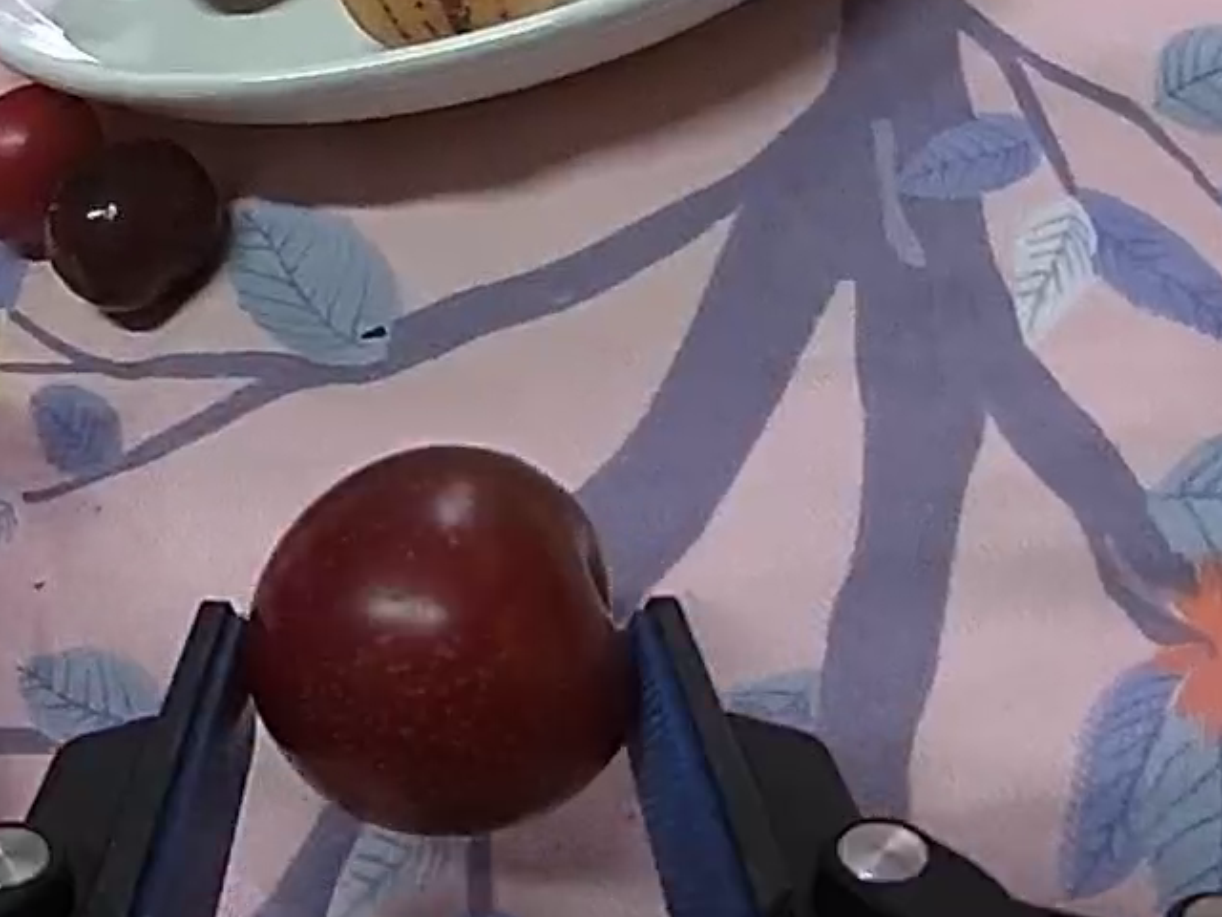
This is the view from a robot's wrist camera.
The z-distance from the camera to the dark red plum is 10 cm.
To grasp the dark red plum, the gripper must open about 4 cm.
